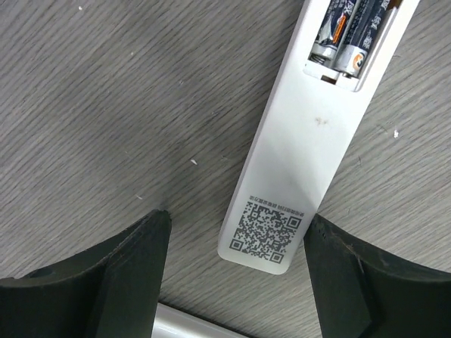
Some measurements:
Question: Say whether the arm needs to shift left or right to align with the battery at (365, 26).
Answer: right

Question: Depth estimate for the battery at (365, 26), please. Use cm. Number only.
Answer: 10.4

